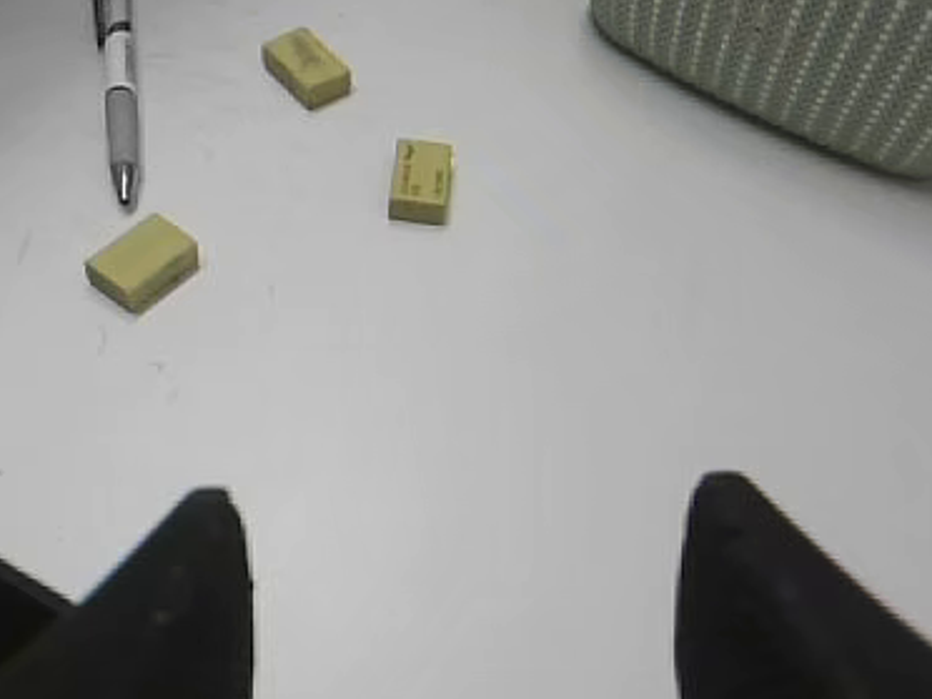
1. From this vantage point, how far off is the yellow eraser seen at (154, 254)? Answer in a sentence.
The yellow eraser seen at (154, 254) sits about 0.416 m away.
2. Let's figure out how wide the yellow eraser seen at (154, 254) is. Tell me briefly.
Close to 0.033 m.
